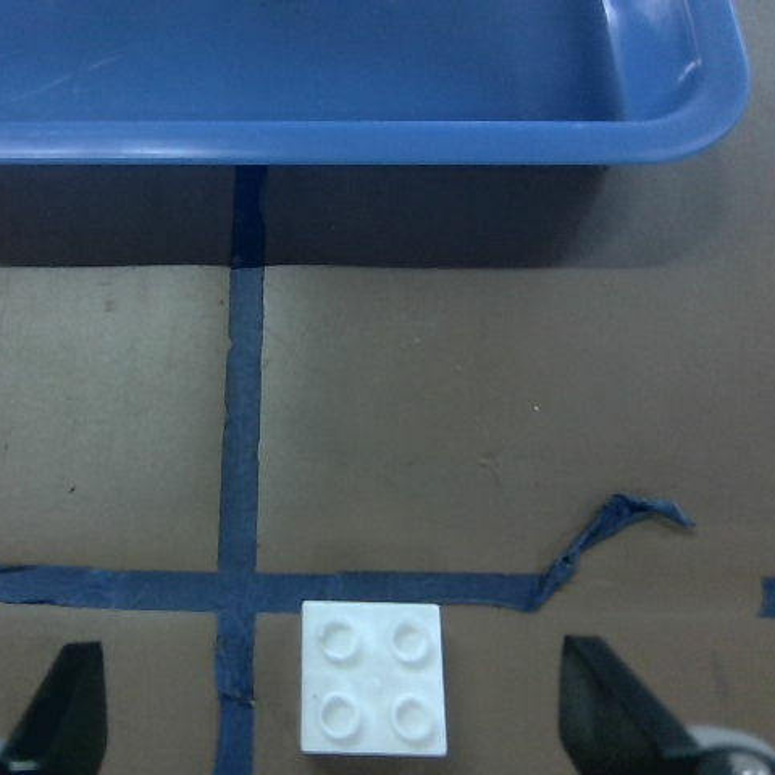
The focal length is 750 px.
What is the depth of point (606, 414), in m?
0.210
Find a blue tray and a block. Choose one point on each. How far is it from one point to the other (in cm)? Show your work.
Blue tray: pixel (134, 81), depth ≈ 25.3 cm
Block: pixel (372, 654), depth ≈ 17.0 cm
Difference across the image ≈ 17.9 cm
Depth difference = 25.3 - 17.0 = 8.3 cm
Distance = sqrt(difference across the image^2 + depth difference^2) = sqrt(17.9^2 + 8.3^2) = 19.7 cm
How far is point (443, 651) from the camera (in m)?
0.187
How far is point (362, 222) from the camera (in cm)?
23.2
